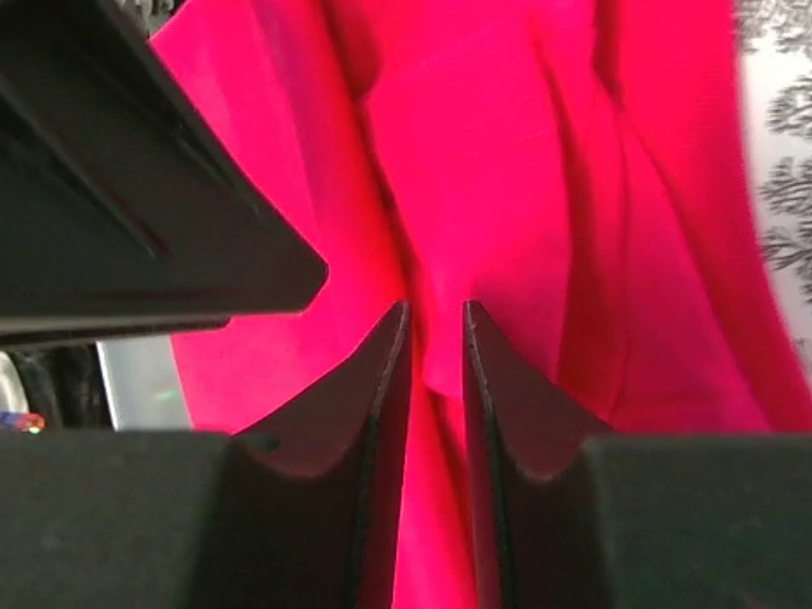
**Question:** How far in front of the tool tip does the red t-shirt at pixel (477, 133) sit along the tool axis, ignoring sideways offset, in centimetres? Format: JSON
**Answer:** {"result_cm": 3.9}

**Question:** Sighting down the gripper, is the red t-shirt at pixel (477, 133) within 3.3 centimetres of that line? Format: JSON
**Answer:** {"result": true}

